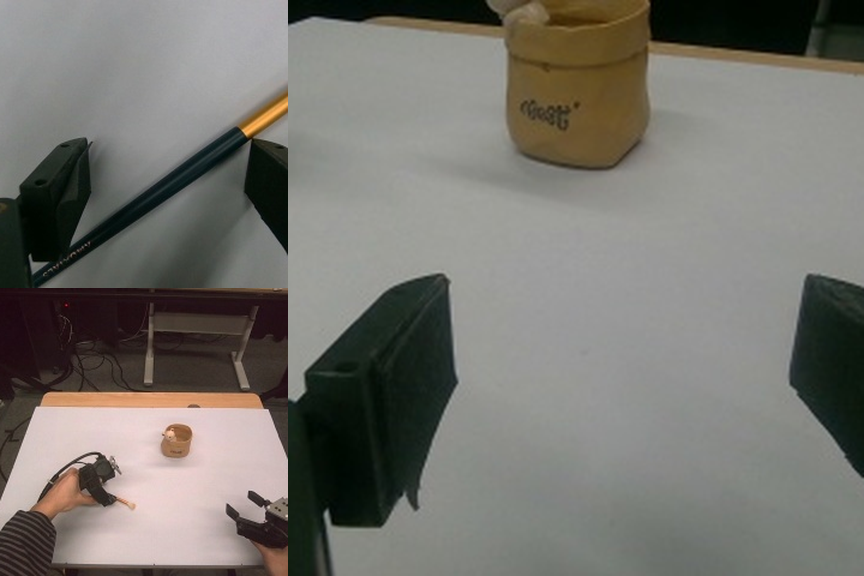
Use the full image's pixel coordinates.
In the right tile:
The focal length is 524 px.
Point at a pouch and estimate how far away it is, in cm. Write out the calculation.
Position in the image: (581, 99)
Opposite edges: (510, 83), (644, 83)
Apparent span = 644 - 510 = 134 px
Actual span ~ 7.3 cm
Depth = focal length * actual span / apparent span = 524 * 7.3 / 134 = 28.5 cm
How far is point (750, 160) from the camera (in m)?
0.298
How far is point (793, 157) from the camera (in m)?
0.296
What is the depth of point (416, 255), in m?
0.249
